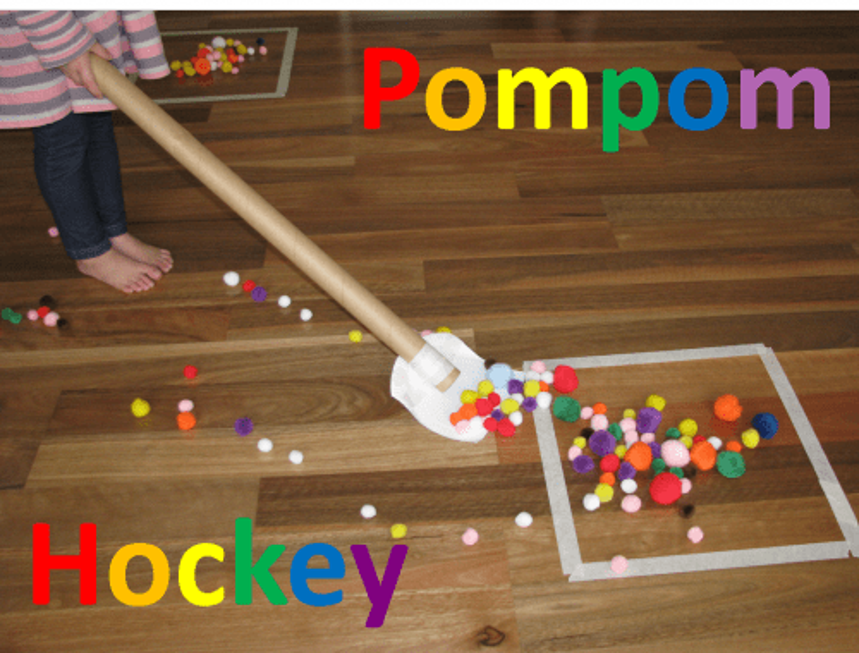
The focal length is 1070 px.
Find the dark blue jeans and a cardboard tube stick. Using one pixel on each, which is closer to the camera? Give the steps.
Dark blue jeans: pixel (81, 181), depth ≈ 183.2 cm
Cardboard tube stick: pixel (261, 213), depth ≈ 161.9 cm
Depths: 161.9 < 183.2
Answer: cardboard tube stick
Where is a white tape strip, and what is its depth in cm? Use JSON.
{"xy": [715, 562], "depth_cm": 157.5}
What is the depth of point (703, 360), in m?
1.83
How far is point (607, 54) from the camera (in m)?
2.65
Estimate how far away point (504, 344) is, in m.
1.86
